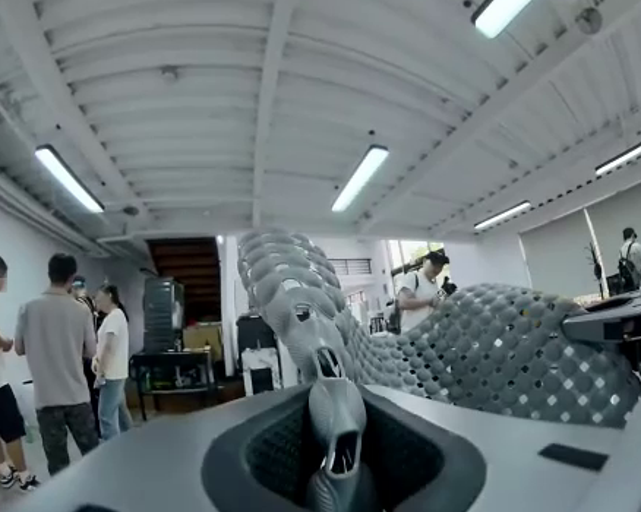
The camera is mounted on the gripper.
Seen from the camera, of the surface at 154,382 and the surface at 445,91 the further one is the surface at 154,382.
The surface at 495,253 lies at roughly 4.39 meters from the camera.
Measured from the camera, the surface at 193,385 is 2.57 meters away.
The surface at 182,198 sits 2.81 meters from the camera.
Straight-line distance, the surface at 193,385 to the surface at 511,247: 6.68 meters.
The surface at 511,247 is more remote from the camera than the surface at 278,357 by 1.47 meters.
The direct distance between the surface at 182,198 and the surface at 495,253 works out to 6.30 meters.
